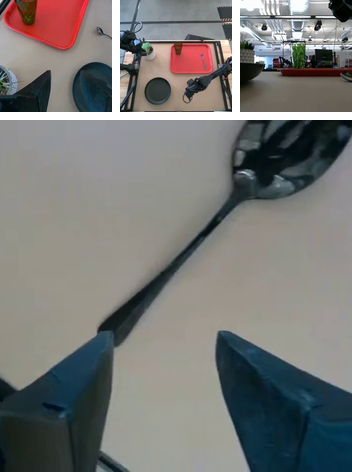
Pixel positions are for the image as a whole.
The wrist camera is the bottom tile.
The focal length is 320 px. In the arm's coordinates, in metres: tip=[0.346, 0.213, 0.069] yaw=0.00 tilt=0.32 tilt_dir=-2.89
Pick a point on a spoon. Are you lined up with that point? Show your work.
Spoon: pixel (261, 180)
Where the gripper would land: (203, 274)
Gap right in the image ≈ 0.022 m
Gap up in the image ≈ 0.050 m
Image right, in the arm's axes = (cos(yaw), sin(yaw)) = (cos(0.00), sin(0.00)) = (1.000, 0.000)
Image up, in the arm's axes = (-sin(yaw), cos(yaw)) = (0.000, 1.000)
Move = gap right · image right + gap up · image up = 0.022 · (1.000, 0.000) + 0.050 · (0.000, 1.000) = (0.022, 0.050) m
Target = tip + move = (0.346, 0.213) + (0.022, 0.050) = (0.368, 0.263) m
Distance to move = √(0.022² + 0.050²) = 0.055 m
Lined up (within 0.02 m)? 0.055 ≥ 0.02, so no
